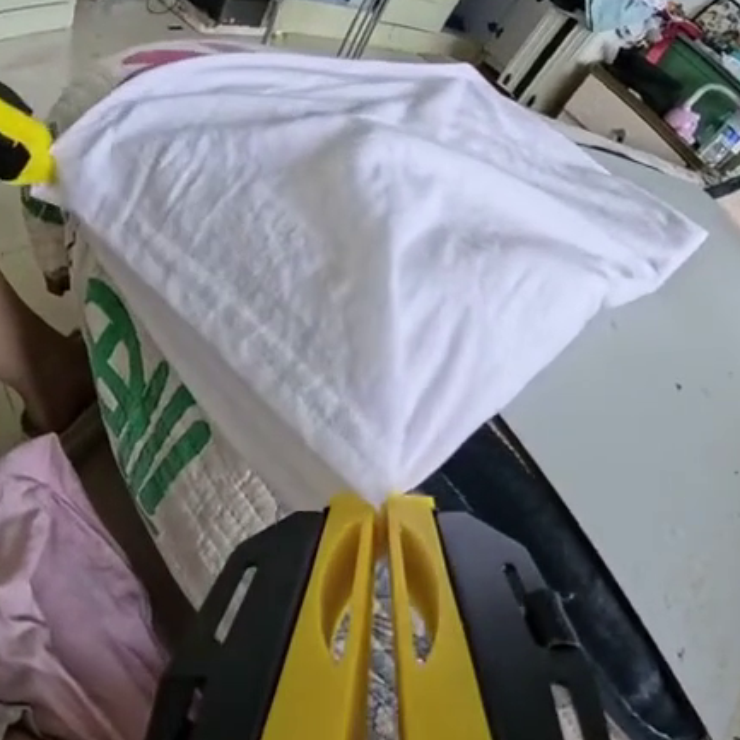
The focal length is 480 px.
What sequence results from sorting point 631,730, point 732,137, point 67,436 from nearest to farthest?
point 631,730 → point 67,436 → point 732,137

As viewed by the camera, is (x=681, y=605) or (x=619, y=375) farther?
(x=619, y=375)

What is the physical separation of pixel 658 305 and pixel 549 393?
0.244 metres

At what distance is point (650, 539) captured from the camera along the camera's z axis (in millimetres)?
214

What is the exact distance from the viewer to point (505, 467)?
20.2 centimetres

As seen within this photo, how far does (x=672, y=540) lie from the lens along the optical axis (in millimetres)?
222

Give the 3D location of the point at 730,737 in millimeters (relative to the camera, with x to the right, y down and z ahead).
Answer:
(220, 200, 173)

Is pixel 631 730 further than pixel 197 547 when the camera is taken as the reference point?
No

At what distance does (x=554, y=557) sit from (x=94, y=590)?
1.425 ft

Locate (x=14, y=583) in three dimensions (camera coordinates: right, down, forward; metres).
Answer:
(-0.322, 0.165, 0.326)

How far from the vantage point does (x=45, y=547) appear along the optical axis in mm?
376

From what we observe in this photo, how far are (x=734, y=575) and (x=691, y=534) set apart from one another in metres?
0.052

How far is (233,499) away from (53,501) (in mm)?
309

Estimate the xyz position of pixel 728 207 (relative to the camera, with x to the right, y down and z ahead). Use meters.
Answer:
(1.150, -0.616, 1.316)

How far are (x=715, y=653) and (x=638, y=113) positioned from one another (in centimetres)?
208.2

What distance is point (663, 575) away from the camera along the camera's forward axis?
204 mm

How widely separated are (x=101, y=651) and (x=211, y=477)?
0.273 metres

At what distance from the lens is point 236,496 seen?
0.760ft

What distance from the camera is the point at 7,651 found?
0.947 feet

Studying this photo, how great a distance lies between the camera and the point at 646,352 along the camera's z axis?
1.089 feet

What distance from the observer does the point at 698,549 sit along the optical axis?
229 mm

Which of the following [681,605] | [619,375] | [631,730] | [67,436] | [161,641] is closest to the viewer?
[631,730]

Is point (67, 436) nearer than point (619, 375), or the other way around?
point (619, 375)
